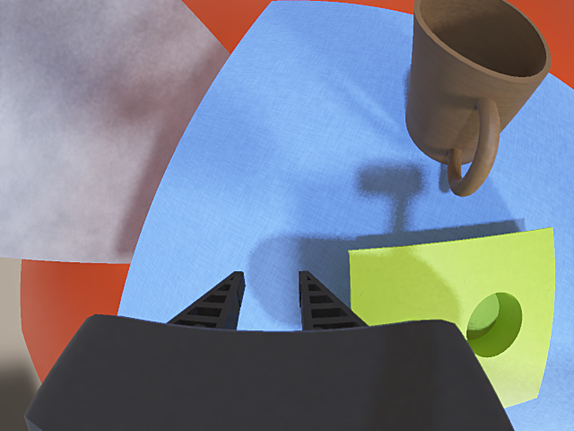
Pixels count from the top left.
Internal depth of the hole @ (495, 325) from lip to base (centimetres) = 3.5
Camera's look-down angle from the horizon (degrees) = 68
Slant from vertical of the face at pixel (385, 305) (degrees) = 90
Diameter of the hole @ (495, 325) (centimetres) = 4.0
